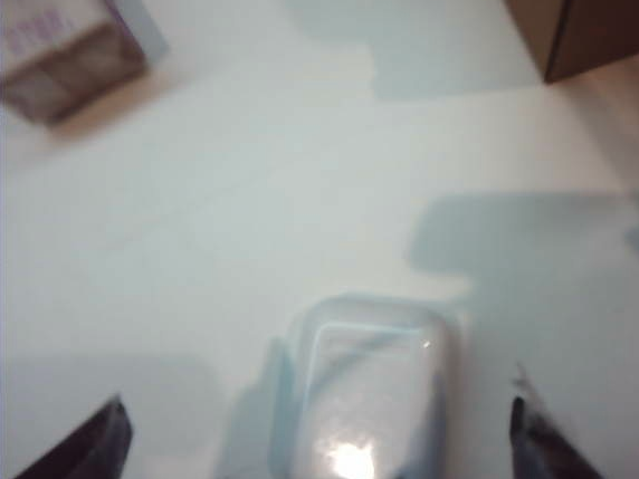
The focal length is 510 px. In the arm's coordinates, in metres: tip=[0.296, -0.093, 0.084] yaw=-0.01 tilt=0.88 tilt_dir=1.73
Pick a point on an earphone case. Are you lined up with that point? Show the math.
Earphone case: pixel (368, 393)
Spot straight below the gripper: (361, 416)
Gap right in the picture ≈ 0.001 m
Gap up in the picture ≈ 0.006 m
Picture right, in the arm's axes = (cos(yaw), sin(yaw)) = (cos(-0.01), sin(-0.01)) = (1.000, -0.010)
Picture up, in the arm's axes = (-sin(yaw), cos(yaw)) = (0.010, 1.000)
Move = gap right · picture right + gap up · picture up = 0.001 · (1.000, -0.010) + 0.006 · (0.010, 1.000) = (0.001, 0.006) m
Goal = tip + move = (0.296, -0.093) + (0.001, 0.006) = (0.297, -0.087) m
Length of the move = √(0.001² + 0.006²) = 0.006 m
Lined up (within 0.02 m)? 0.006 < 0.02, so yes
